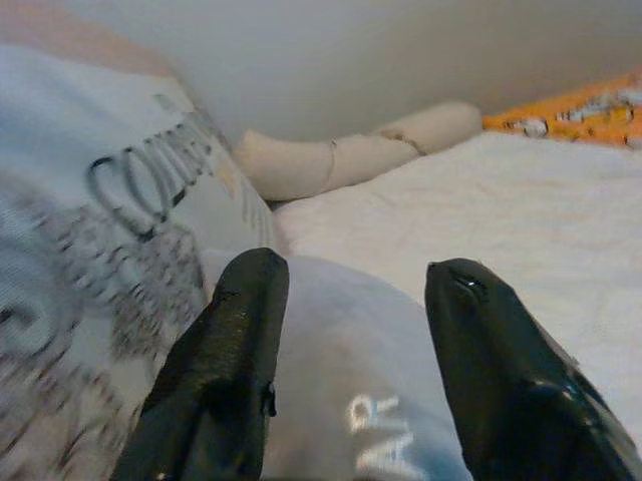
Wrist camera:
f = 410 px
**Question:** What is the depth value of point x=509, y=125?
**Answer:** Around 1092 mm.

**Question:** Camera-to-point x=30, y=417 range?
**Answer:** Around 110 mm.

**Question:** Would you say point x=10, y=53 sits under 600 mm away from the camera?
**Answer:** Yes.

